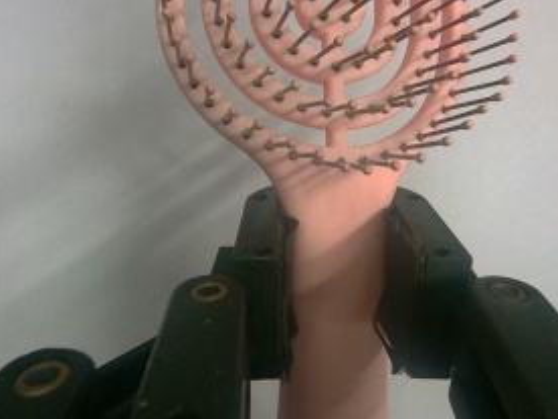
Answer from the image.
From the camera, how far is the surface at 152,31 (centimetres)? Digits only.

17.6

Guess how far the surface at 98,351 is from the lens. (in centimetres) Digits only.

15.1

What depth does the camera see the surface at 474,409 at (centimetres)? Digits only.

6.4

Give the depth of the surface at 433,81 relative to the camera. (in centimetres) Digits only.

8.3

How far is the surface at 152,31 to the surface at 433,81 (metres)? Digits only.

0.131

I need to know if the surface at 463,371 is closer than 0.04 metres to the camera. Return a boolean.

False

